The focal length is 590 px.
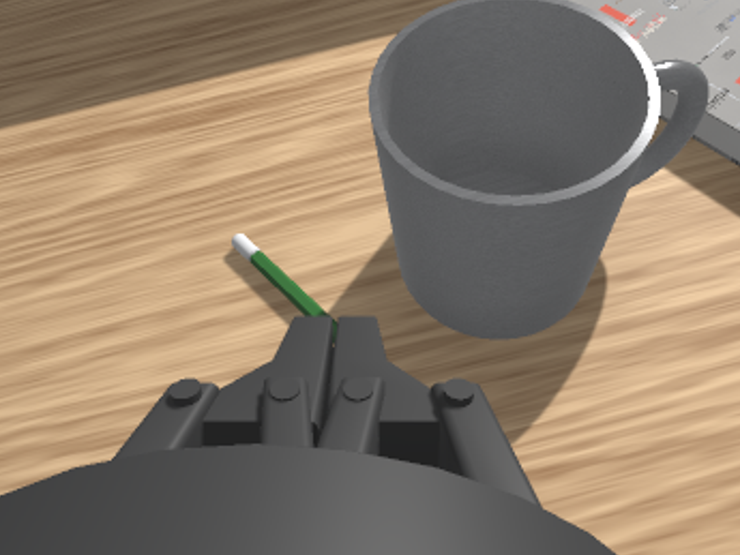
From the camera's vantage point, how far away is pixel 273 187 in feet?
0.95

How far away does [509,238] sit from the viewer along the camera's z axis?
0.17 metres

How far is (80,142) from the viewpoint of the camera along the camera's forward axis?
32.0cm

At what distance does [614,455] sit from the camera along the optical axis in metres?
0.22

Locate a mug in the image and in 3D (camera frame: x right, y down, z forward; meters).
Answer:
(515, 133), at (0.063, -0.065, 0.246)

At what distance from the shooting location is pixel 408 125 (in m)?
0.22
